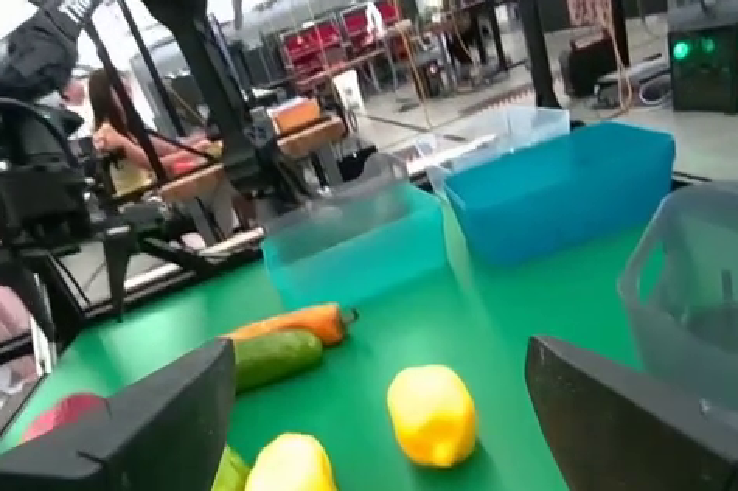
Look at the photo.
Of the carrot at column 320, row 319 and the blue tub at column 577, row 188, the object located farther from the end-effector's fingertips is the blue tub.
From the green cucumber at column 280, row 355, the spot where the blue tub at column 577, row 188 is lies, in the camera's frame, 0.274 metres right, 0.151 metres up and 0.027 metres forward.
